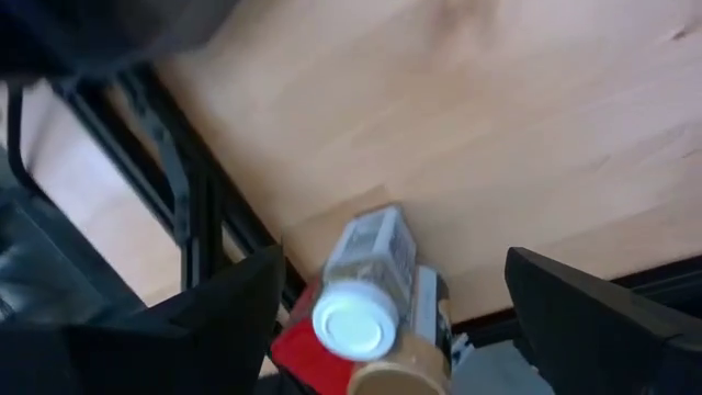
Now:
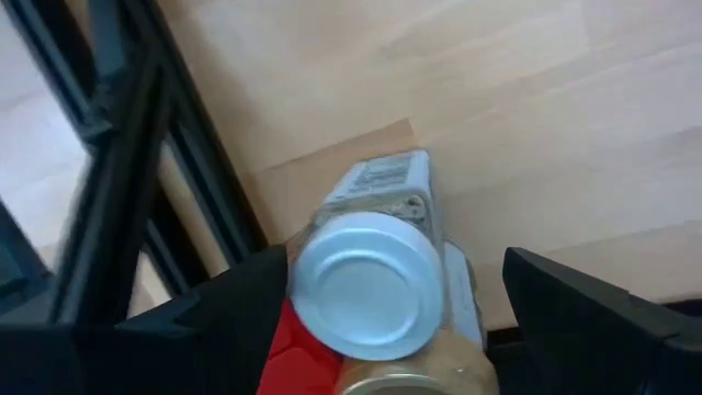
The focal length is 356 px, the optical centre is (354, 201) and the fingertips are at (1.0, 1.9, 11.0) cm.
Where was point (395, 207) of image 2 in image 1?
[366, 269]
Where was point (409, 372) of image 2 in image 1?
[387, 364]
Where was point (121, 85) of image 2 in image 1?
[189, 202]
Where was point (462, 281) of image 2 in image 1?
[428, 297]
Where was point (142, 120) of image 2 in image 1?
[206, 221]
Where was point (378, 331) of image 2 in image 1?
[364, 345]
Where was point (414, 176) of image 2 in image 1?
[379, 240]
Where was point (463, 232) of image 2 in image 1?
[438, 253]
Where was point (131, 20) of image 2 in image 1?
[185, 151]
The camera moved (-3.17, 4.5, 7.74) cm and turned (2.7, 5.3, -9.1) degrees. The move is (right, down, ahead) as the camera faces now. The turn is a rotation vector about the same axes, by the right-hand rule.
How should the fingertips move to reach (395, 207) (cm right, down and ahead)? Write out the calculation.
In image 1: (366, 269)
Lens distortion: small
Without the rotation = (366, 269) rotated by (-2.7, -5.3, 9.1) degrees = (321, 285)
Parallax in y = 285 - 207 = 78 px
Pixels from centre = 285 - 201 = 84 px
Depth = (focal length * move down - pixels from centre * move ahead) / parallax = (356 * 4.5 - 84 * 7.74) / 78 = (1602 - 650.16) / 78 = 951.84 / 78 = 12.2 cm
Right of the camera = (x - centre x) * depth / focal length = (395 - 354) * 12.2 / 356 = 1.4 cm
Down from the camera = (y - centre y) * depth / focal length = (207 - 201) * 12.2 / 356 = 0.2 cm
From the fingertips = (right, down, depth) - fingertips = (1.4, 0.2, 12.2) - (1.0, 1.9, 11.0) = (0.4, -1.7, 1.2) cm
Between the fingers? no
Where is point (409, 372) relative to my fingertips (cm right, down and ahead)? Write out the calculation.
In image 1: (387, 364)
Lens distortion: small
Without the rotation = (387, 364) rotated by (-2.7, -5.3, 9.1) degrees = (326, 385)
Parallax in x = 326 - 409 = -83 px
Pixels from centre = 326 - 354 = -28 px
Depth = (focal length * move right - pixels from centre * move ahead) / parallax = (356 * (-3.17) - (-28) * 7.74) / (-83) = (-1128.52 - (-216.72)) / (-83) = -911.8 / (-83) = 11.0 cm
Right of the camera = (x - centre x) * depth / focal length = (409 - 354) * 11.0 / 356 = 1.7 cm
Down from the camera = (y - centre y) * depth / focal length = (372 - 201) * 11.0 / 356 = 5.3 cm
From the fingertips = (right, down, depth) - fingertips = (1.7, 5.3, 11.0) - (1.0, 1.9, 11.0) = (0.7, 3.4, 0.0) cm
Between the fingers? no
